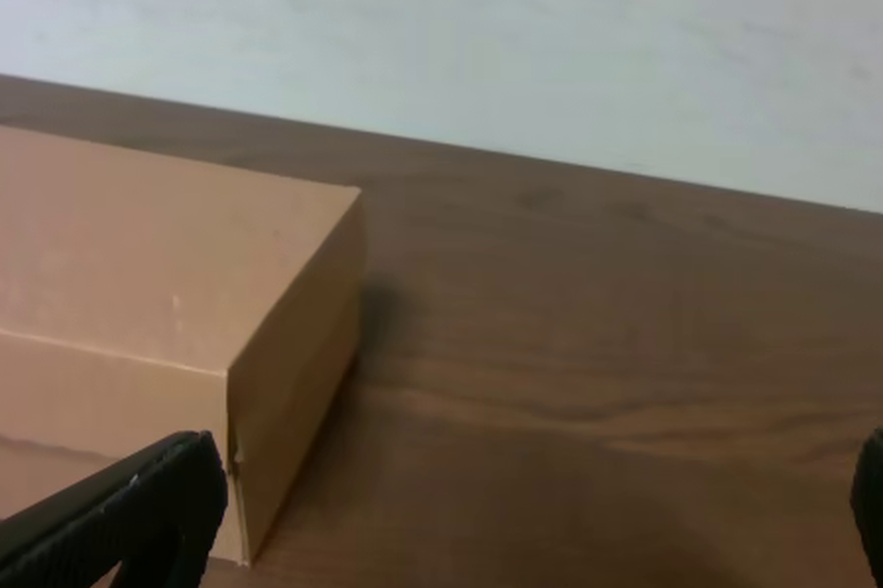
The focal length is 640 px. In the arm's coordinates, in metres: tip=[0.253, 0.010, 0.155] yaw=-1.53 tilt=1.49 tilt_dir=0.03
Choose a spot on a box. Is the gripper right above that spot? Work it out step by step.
Box: at (130, 280)
Spot straight below the gripper: below the image
Error right in the image: about -0.128 m
Error up in the image: about 0.116 m
Image right, in the arm's axes = (cos(yaw), sin(yaw)) = (cos(-1.53), sin(-1.53)) = (0.041, -0.999)
Image up, in the arm's axes = (-sin(yaw), cos(yaw)) = (0.999, 0.041)
Move = error right * image right + error up * image up = -0.128 * (0.041, -0.999) + 0.116 * (0.999, 0.041) = (0.111, 0.133) m
Goal = tip + move = (0.253, 0.010) + (0.111, 0.133) = (0.364, 0.143) m
Distance to move = sqrt(0.111^2 + 0.133^2) = 0.173 m
Lined up (within 0.02 m)? 0.173 >= 0.02, so no
